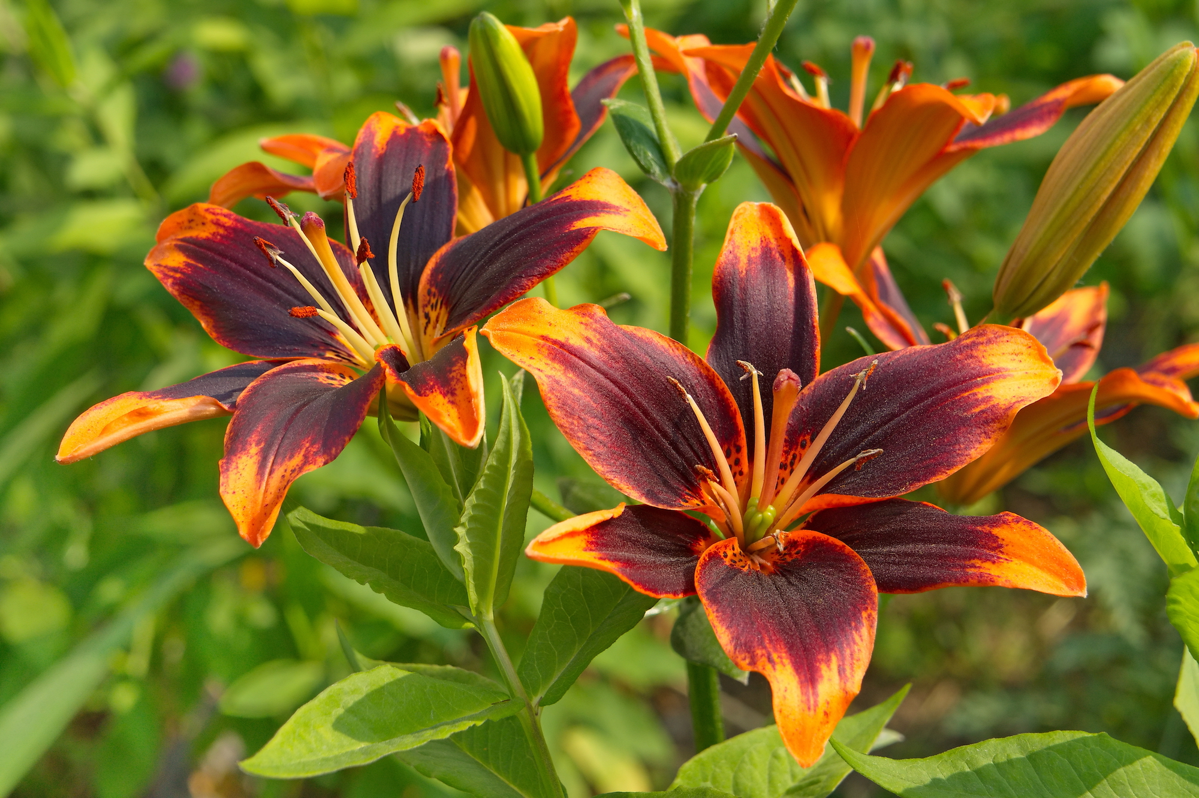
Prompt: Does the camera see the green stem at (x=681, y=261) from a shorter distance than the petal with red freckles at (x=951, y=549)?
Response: no

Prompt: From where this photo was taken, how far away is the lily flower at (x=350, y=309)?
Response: 0.362 meters

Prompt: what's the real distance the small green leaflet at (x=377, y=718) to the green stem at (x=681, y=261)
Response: 0.146 meters

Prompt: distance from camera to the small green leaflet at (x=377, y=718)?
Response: 0.293 meters

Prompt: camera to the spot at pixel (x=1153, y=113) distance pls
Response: 0.346 meters

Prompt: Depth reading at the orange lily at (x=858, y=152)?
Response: 0.394 meters

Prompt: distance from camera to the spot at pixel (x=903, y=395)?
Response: 0.333 meters

